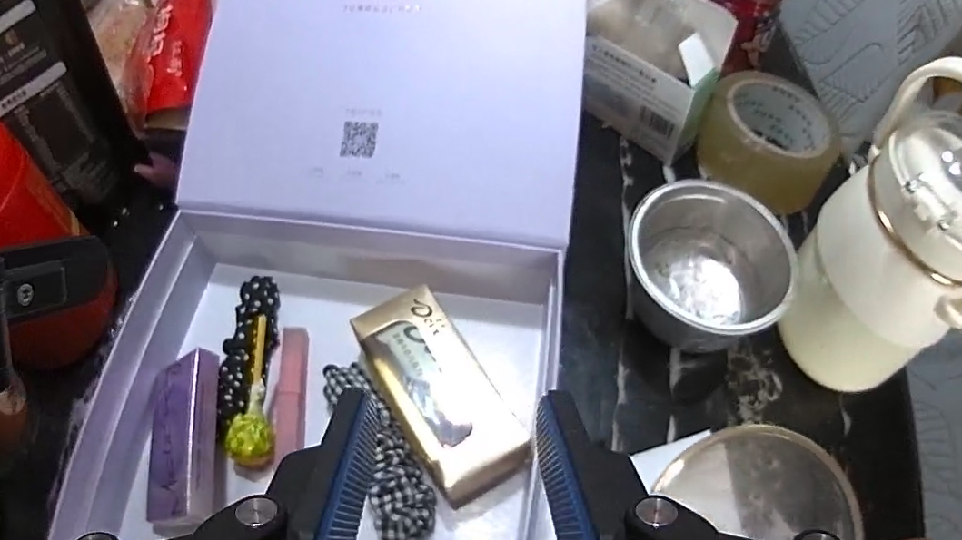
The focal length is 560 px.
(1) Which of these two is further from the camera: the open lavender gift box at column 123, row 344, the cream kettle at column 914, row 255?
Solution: the open lavender gift box
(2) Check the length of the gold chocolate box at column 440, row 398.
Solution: 0.10 m
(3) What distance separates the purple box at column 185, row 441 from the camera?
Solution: 0.24 m
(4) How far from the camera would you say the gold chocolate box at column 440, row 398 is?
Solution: 0.25 m
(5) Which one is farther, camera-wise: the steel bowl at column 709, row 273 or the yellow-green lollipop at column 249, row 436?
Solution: the steel bowl
